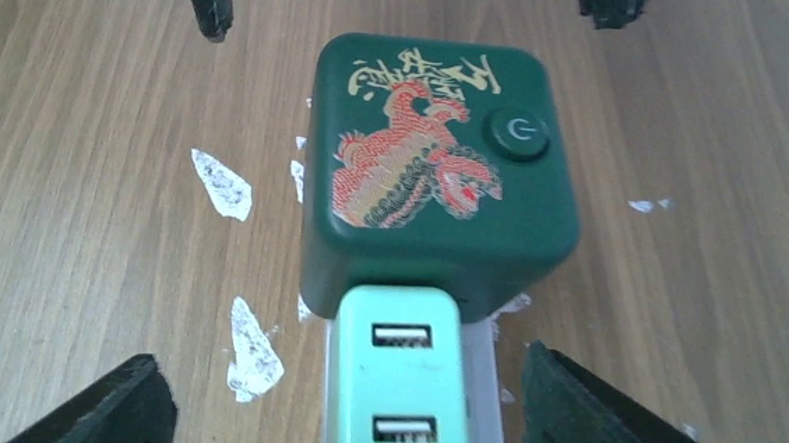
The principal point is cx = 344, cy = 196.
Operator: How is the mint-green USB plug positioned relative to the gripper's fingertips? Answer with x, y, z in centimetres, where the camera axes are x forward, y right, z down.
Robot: [1.0, 0.9, 1.0]
